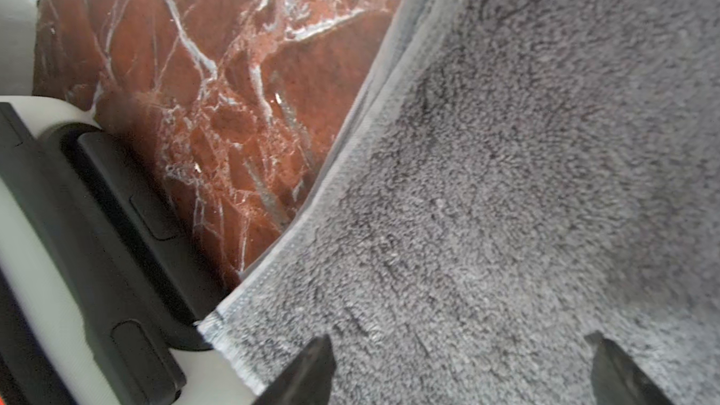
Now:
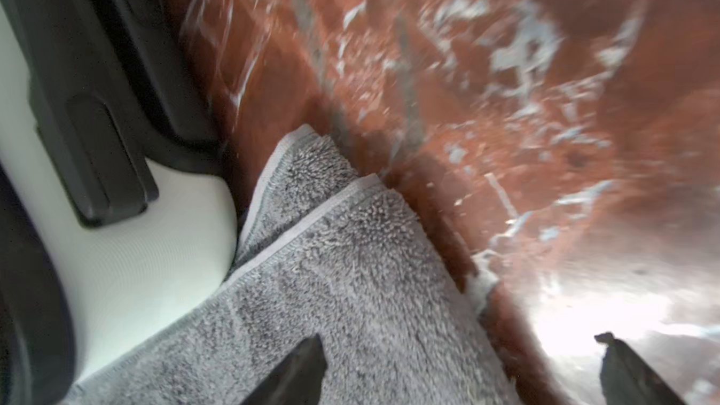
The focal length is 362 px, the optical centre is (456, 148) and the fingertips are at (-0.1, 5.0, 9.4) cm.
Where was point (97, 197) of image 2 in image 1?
[139, 399]
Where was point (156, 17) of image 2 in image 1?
[171, 229]
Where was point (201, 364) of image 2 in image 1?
out of view
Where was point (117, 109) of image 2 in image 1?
[147, 321]
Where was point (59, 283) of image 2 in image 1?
out of view
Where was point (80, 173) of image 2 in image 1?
[125, 384]
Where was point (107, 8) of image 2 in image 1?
[135, 239]
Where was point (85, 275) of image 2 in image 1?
out of view
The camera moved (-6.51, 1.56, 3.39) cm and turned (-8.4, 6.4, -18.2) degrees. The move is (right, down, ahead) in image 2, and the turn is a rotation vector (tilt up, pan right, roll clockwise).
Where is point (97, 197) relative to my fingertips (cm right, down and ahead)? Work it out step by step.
Match in image 1: (139, 399)
Lens distortion: small
With the camera's turn undone = (139, 399) rotated by (8.4, -6.4, 18.2) degrees = (26, 234)
Shift in x = 26 - 97 = -71 px
Pixels from centre = 26 - 456 = -430 px
Depth = (focal length * move right - pixels from centre * move ahead) / shift = (362 * (-6.51) - (-430) * 3.39) / (-71) = (-2356.62 - (-1457.7)) / (-71) = -898.92 / (-71) = 12.7 cm
Right of the camera = (x - centre x) * depth / focal length = (97 - 456) * 12.7 / 362 = -12.6 cm
Down from the camera = (y - centre y) * depth / focal length = (197 - 148) * 12.7 / 362 = 1.7 cm
From the fingertips = (right, down, depth) - fingertips = (-12.6, 1.7, 12.7) - (-0.1, 5.0, 9.4) = (-12.5, -3.3, 3.3) cm
Between the fingers? no
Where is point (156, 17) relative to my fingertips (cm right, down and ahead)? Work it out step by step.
Match in image 1: (171, 229)
Lens distortion: small
With the camera's turn undone = (171, 229) rotated by (8.4, -6.4, 18.2) degrees = (97, 73)
Shift in x = 97 - 156 = -59 px
Pixels from centre = 97 - 456 = -359 px
Depth = (focal length * move right - pixels from centre * move ahead) / shift = (362 * (-6.51) - (-359) * 3.39) / (-59) = (-2356.62 - (-1217.01)) / (-59) = -1139.61 / (-59) = 19.3 cm
Right of the camera ~ -16.0 cm
Down from the camera ~ -6.5 cm
From the fingertips = (right, down, depth) - fingertips = (-16.0, -6.5, 19.3) - (-0.1, 5.0, 9.4) = (-15.9, -11.5, 9.9) cm
Between the fingers? no
